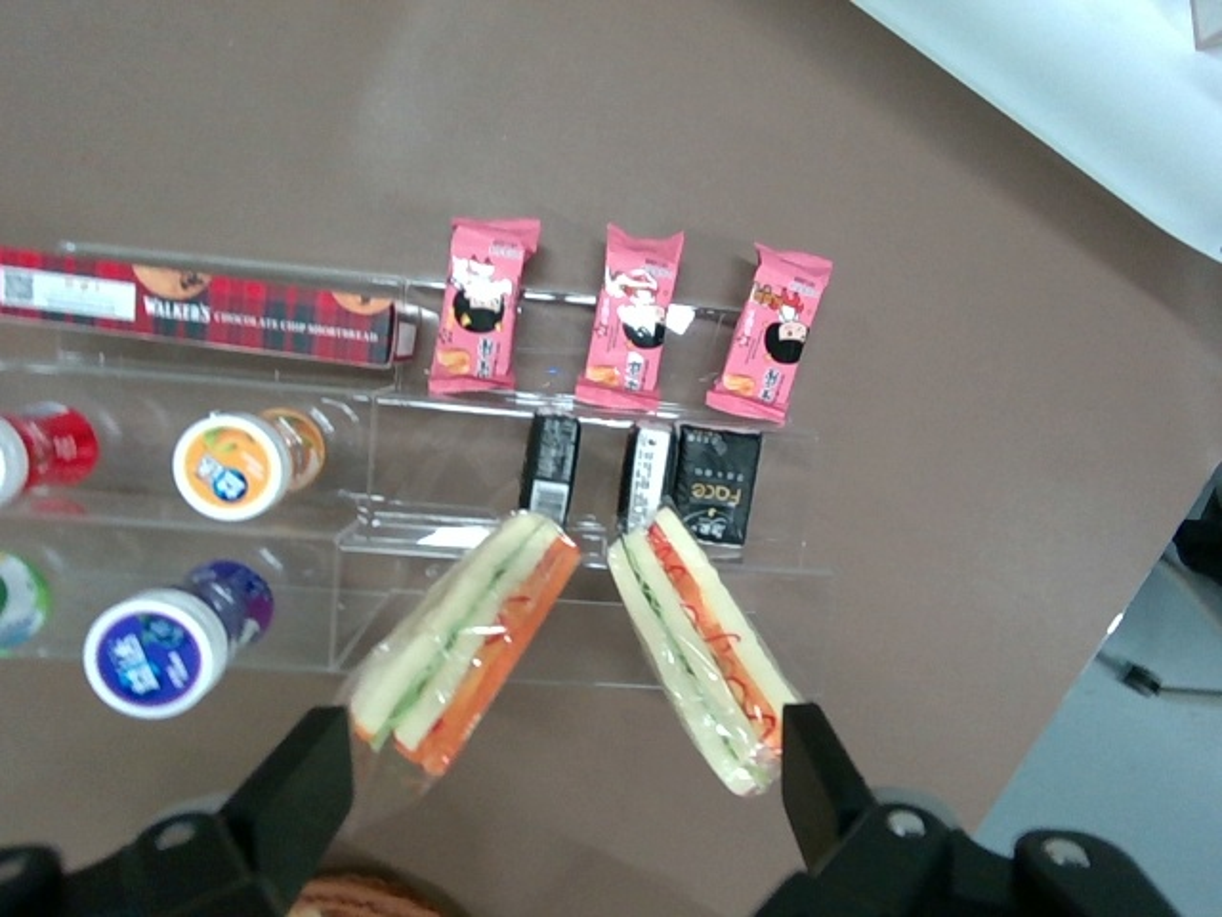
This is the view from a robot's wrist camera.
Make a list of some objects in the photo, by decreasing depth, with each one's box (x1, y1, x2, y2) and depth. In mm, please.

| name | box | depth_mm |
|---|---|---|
| clear acrylic display rack | [0, 281, 832, 695] | 554 |
| pink snack packet | [706, 245, 832, 422] | 503 |
| pink snack packet | [575, 224, 684, 411] | 491 |
| pink snack packet | [428, 218, 540, 394] | 488 |
| small black box | [672, 426, 762, 546] | 454 |
| small black box | [619, 420, 676, 533] | 428 |
| red plaid cookie box | [0, 246, 414, 367] | 424 |
| small black box | [519, 413, 580, 527] | 419 |
| wrapped sandwich | [609, 508, 798, 795] | 355 |
| wrapped sandwich | [348, 512, 580, 778] | 338 |

